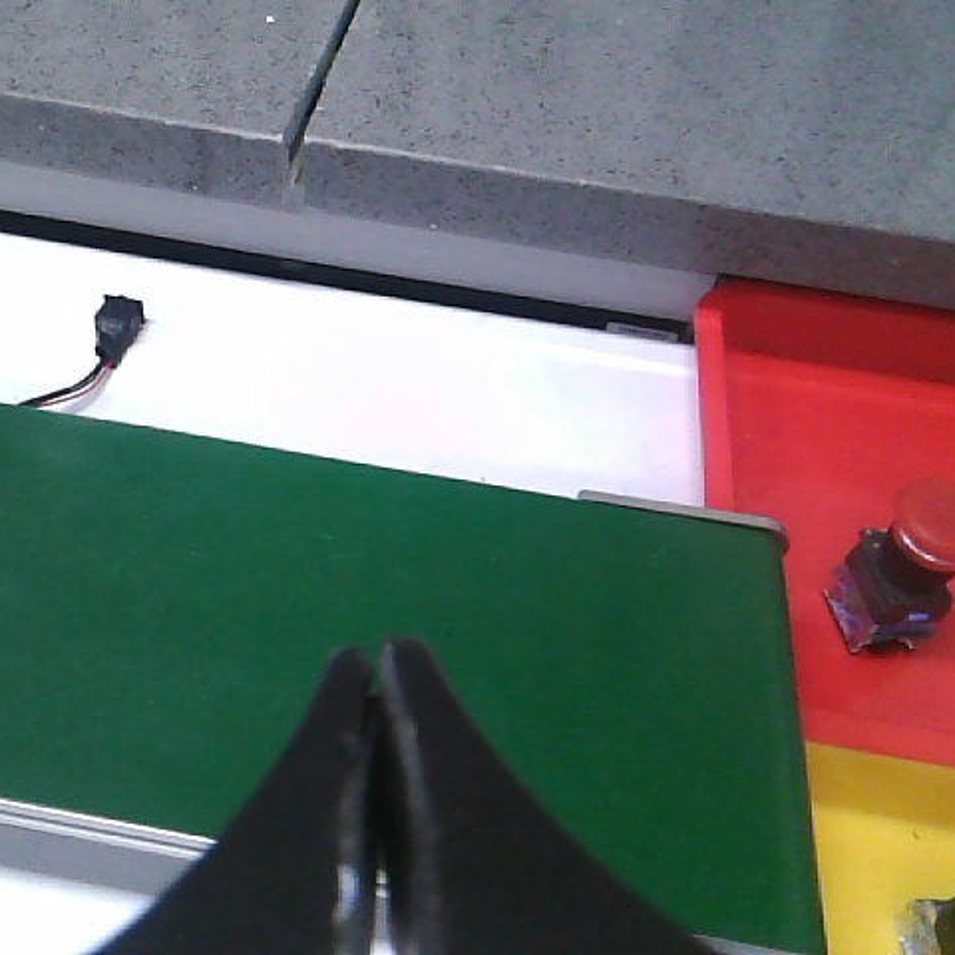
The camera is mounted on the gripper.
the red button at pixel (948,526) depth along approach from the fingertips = 23.6 centimetres
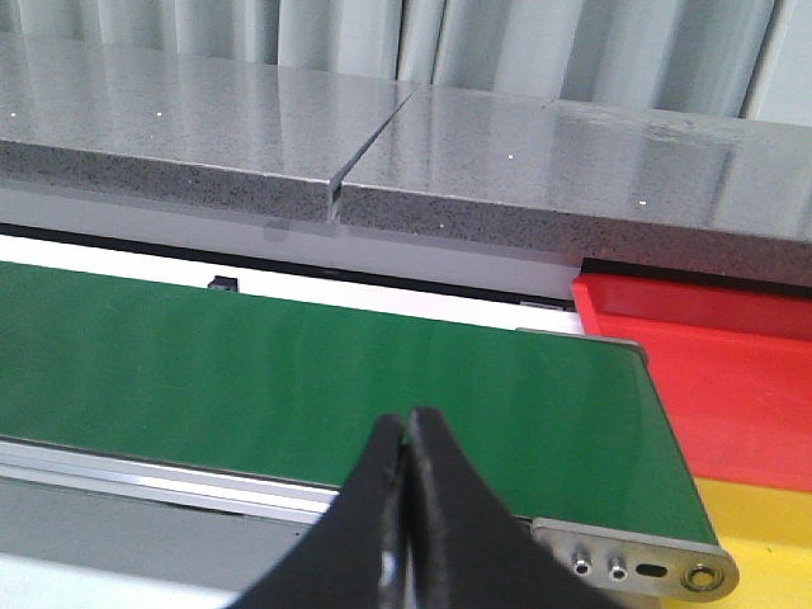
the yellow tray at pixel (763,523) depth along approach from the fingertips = 17.3 centimetres
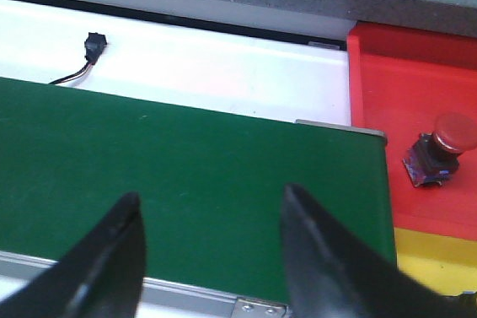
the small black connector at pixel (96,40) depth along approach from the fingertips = 38.7 centimetres
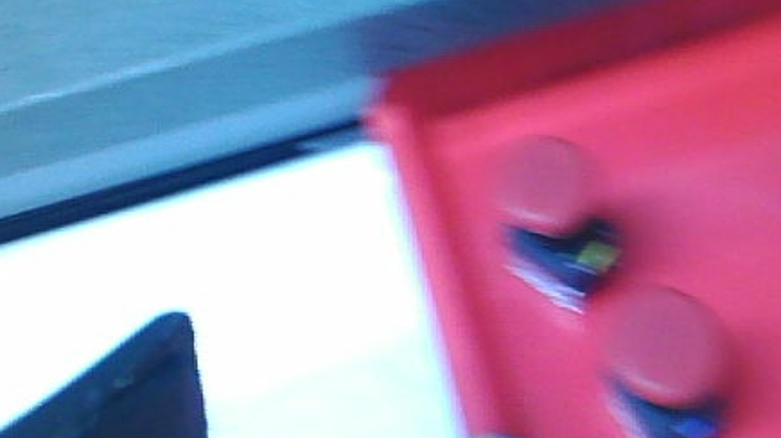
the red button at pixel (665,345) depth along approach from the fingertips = 14.2 centimetres
